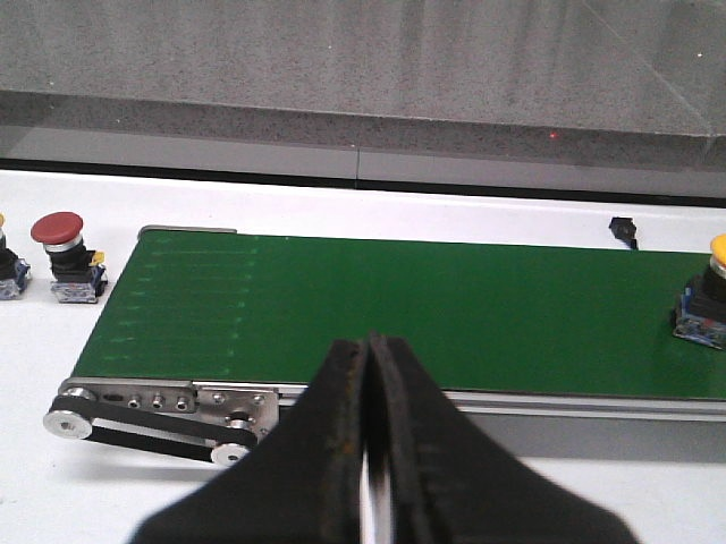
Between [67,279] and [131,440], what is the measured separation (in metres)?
0.182

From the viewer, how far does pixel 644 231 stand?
61.1cm

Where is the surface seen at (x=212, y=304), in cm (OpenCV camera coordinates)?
(-10.8, 4.1, 39.7)

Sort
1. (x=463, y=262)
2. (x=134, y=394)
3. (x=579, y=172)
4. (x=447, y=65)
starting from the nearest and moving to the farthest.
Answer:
(x=134, y=394)
(x=463, y=262)
(x=579, y=172)
(x=447, y=65)

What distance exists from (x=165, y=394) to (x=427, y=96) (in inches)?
17.00

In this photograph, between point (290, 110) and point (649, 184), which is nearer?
point (290, 110)

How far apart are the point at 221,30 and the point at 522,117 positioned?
1.378 ft

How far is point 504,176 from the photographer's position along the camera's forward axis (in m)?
0.640

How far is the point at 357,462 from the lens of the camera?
7.8cm

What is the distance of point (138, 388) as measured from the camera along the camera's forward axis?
0.340 meters

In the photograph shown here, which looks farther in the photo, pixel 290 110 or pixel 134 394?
pixel 290 110

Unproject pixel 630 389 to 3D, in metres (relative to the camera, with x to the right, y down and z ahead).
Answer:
(0.171, 0.091, 0.359)

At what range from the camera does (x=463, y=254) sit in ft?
1.497

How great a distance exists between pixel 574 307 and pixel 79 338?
389mm

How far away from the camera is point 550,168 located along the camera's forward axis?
0.629 meters

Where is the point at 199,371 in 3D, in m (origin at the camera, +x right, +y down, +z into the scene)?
(-0.104, 0.078, 0.351)

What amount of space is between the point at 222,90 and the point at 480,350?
40.7 cm

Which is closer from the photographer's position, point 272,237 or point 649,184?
point 272,237

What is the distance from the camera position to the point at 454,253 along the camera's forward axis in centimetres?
45.5

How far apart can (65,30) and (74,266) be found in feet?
1.368

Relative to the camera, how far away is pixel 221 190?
24.76 inches

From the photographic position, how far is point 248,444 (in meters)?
0.343

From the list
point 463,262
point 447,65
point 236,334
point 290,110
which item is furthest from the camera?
point 447,65
